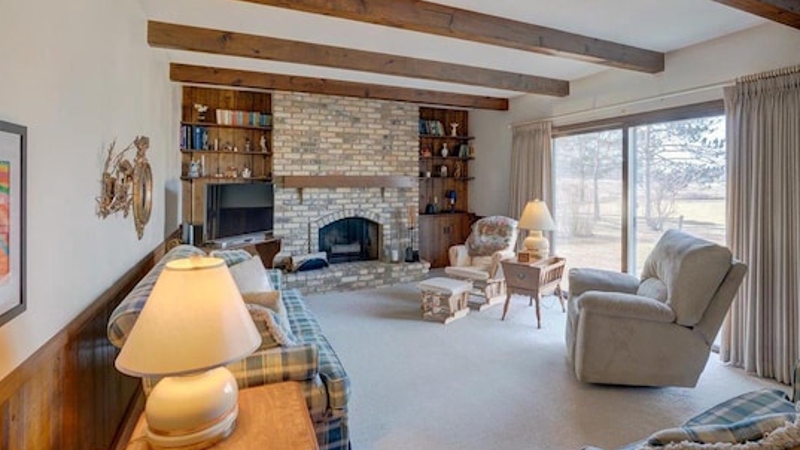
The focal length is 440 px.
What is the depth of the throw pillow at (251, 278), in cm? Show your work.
Opposite edges: (251, 256), (268, 292)
Real span ≈ 26.3 cm
Apparent span = √((268 − 251)² + (292 − 256)²) = 40 px
Distance = focal length × real span / apparent span = 440 × 26.3 / 40 = 289.3 cm
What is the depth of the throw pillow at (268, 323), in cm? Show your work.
Opposite edges: (258, 303), (270, 348)
Real span ≈ 22.7 cm
Apparent span = √((270 − 258)² + (348 − 303)²) = 47 px
Distance = focal length × real span / apparent span = 440 × 22.7 / 47 = 212.5 cm
